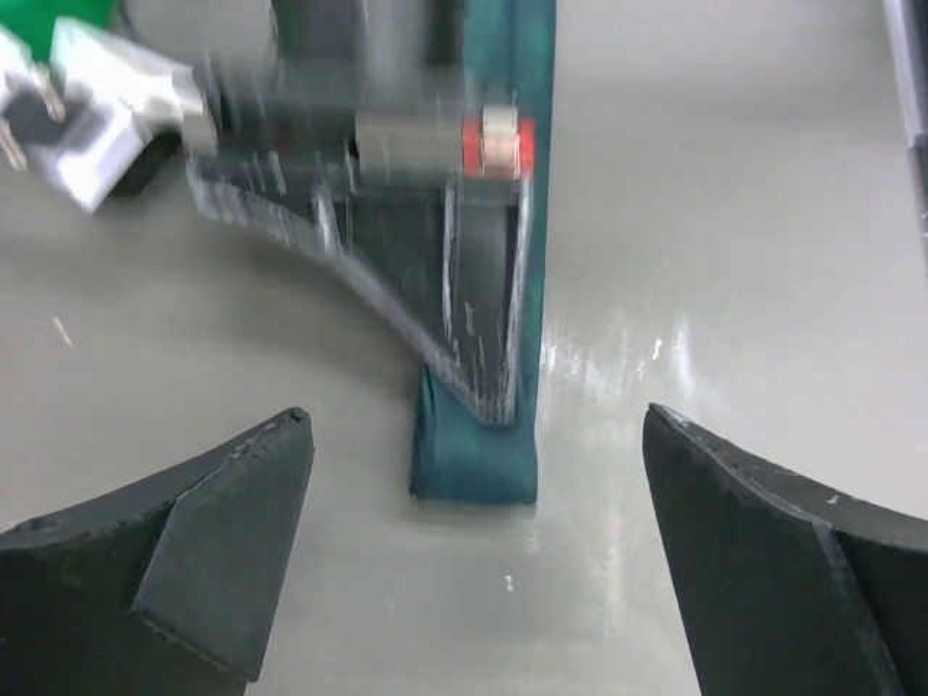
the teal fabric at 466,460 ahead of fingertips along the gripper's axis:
1 centimetre
